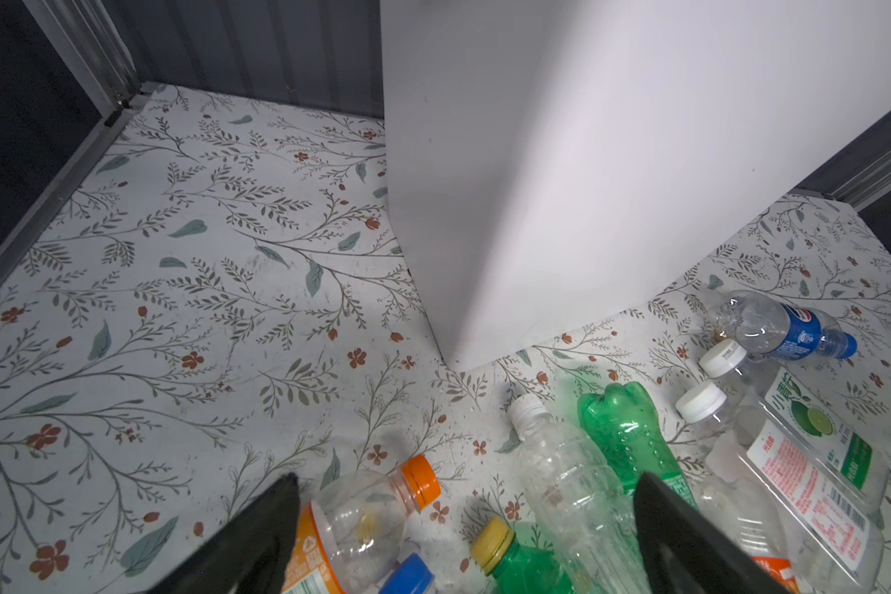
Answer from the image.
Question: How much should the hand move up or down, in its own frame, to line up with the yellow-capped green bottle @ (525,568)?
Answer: Down 16.6 cm

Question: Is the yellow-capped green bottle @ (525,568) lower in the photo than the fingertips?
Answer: Yes

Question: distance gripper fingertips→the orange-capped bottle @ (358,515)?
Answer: 14.1 cm

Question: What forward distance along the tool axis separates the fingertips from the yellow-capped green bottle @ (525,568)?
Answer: 6.7 cm

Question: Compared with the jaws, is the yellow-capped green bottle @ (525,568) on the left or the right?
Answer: Right

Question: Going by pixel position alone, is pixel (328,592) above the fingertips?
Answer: No

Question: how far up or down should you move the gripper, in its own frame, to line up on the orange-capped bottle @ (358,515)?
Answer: Down 10.9 cm

